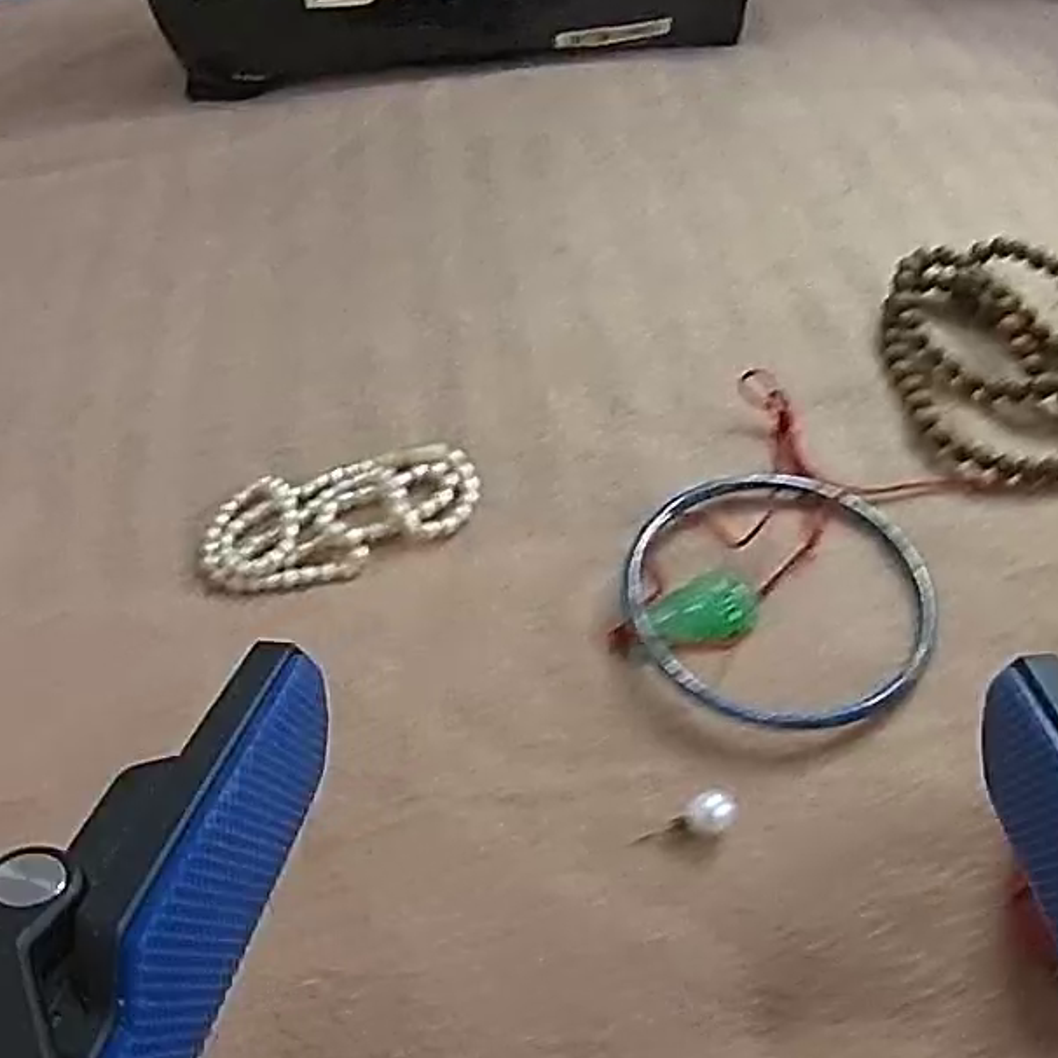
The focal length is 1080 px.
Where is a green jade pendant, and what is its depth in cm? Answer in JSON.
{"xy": [709, 610], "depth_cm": 23.9}
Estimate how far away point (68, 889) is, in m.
0.071
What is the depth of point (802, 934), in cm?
18.6
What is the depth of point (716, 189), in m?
0.355
